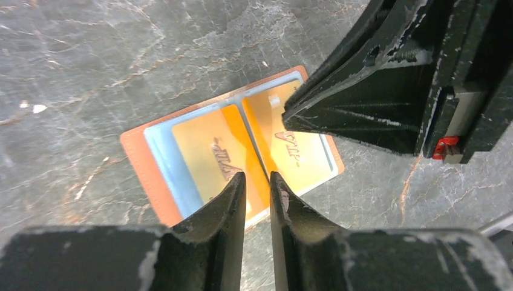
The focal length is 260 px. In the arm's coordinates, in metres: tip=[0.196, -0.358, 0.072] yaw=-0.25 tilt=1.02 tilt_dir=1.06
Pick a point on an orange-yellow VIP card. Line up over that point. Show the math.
Orange-yellow VIP card: at (293, 151)
Where the gripper would land: (227, 176)
Error right in the picture: about 0.051 m
Error up in the picture: about 0.020 m
Picture right, in the arm's axes = (cos(yaw), sin(yaw)) = (cos(-0.25), sin(-0.25)) = (0.969, -0.247)
Picture up, in the arm's axes = (-sin(yaw), cos(yaw)) = (0.247, 0.969)
Move = error right * picture right + error up * picture up = 0.051 * (0.969, -0.247) + 0.020 * (0.247, 0.969) = (0.054, 0.007) m
Target = tip + move = (0.196, -0.358) + (0.054, 0.007) = (0.250, -0.351) m
Distance to move = sqrt(0.054^2 + 0.007^2) = 0.054 m
Lined up before the move (within 0.02 m)? 0.054 >= 0.02, so no
